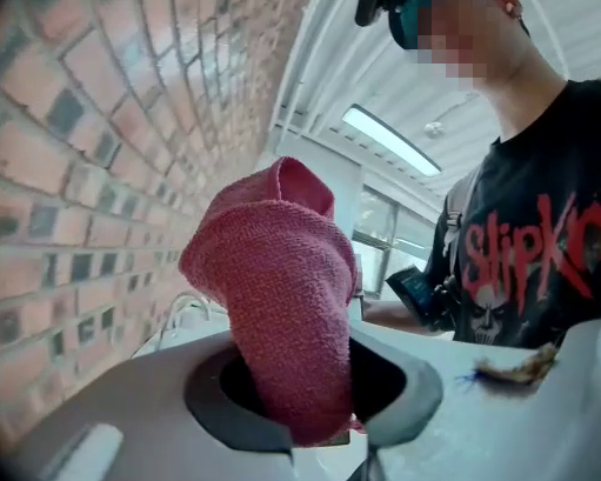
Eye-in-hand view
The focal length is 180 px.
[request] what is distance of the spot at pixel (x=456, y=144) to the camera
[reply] The depth is 56.9 inches.
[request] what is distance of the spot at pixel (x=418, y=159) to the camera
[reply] The depth is 57.5 inches.
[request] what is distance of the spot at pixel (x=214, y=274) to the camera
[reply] The depth is 3.4 inches.
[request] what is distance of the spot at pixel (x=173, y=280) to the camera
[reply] The depth is 26.2 inches.
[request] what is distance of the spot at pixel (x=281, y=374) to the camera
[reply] The depth is 2.7 inches.
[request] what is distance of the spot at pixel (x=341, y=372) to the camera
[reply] The depth is 2.7 inches.
